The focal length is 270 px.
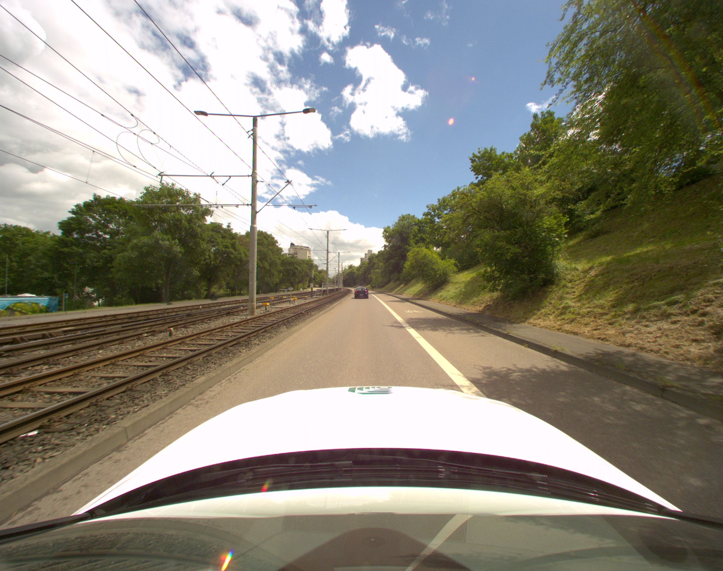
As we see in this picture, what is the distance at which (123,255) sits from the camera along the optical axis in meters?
21.4

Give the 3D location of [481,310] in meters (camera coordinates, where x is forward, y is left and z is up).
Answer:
(13.16, -5.58, -1.29)

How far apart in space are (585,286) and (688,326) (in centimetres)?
410

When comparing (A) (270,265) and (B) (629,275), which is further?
(A) (270,265)

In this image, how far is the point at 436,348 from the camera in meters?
6.63

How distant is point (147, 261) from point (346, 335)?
21.2 meters

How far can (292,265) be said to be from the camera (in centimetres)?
7162

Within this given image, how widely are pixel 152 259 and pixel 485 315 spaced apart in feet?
79.1

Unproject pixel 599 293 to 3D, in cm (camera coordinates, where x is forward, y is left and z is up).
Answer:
(823, -707, -28)

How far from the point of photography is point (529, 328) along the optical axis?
830 centimetres

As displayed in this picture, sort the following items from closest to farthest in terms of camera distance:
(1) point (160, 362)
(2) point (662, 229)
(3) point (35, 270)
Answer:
(1) point (160, 362), (2) point (662, 229), (3) point (35, 270)

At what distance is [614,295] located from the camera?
7.68 m

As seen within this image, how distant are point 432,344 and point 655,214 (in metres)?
16.5

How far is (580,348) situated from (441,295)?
17111 millimetres

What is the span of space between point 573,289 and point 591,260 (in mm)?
3845

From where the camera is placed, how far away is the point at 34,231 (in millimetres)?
60553

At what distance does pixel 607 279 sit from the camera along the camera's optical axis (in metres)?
8.66

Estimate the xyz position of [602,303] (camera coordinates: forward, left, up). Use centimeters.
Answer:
(767, -668, -55)

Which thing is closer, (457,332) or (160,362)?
(160,362)

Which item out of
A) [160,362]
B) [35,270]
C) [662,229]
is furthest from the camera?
[35,270]

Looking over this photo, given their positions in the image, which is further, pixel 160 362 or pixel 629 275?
pixel 629 275

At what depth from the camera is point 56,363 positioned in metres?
5.27

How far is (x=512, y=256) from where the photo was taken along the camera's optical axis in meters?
11.8
